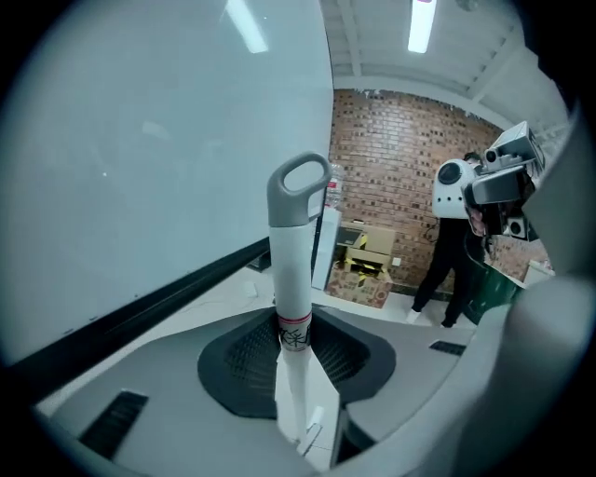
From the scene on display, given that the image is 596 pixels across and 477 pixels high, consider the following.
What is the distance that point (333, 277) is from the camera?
1311 millimetres

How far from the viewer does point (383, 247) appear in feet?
3.82

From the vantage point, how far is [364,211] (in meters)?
1.49

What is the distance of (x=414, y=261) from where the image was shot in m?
1.33

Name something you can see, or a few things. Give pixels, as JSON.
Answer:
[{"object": "broom handle", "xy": [291, 262]}, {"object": "whiteboard", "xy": [140, 139]}]

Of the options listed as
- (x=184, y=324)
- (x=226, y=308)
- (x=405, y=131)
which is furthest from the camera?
(x=405, y=131)

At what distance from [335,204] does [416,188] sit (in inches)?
37.78

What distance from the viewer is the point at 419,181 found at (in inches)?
46.90

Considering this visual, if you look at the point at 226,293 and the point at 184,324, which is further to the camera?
the point at 226,293

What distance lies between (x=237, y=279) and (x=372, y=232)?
1.42 metres

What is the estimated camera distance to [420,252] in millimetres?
1291

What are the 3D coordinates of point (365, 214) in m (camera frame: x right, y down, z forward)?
(0.818, -0.202, 1.492)

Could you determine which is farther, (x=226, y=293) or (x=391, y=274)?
(x=391, y=274)

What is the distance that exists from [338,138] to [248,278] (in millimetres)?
1928

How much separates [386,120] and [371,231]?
4.394 ft

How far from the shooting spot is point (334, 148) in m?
1.50

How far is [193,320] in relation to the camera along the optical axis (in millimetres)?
790

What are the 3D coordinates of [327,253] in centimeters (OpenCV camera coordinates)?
(32.9, 20.9, 133.8)
